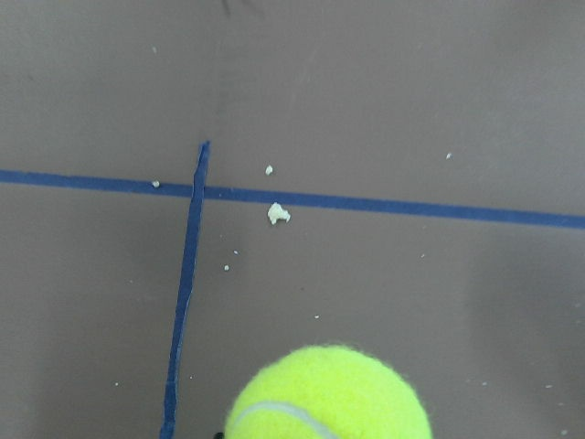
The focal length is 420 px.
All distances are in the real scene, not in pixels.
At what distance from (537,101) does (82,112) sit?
0.36 meters

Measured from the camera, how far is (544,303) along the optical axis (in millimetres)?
306

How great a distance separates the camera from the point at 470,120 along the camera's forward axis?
1.082ft

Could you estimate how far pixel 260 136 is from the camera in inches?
12.91

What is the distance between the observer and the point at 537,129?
1.077ft

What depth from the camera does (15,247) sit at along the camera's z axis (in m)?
0.31

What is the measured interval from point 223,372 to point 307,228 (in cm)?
11.9

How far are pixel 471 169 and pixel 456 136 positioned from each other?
28 mm

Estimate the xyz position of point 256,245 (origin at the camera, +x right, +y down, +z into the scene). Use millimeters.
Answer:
(-27, 18, 314)

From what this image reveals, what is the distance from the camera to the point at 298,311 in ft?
1.00

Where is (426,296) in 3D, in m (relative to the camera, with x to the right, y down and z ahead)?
(0.097, 0.055, 0.307)

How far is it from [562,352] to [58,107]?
0.42m

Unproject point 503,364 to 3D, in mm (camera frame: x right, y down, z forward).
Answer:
(149, 101, 299)

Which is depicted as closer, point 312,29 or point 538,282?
point 538,282

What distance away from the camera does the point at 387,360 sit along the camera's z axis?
299mm

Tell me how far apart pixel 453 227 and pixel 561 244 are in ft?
0.26

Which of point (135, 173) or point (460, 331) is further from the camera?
point (135, 173)

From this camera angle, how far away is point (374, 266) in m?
0.31

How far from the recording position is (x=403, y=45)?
1.117ft

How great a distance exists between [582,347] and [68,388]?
0.36m

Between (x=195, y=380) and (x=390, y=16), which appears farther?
(x=390, y=16)
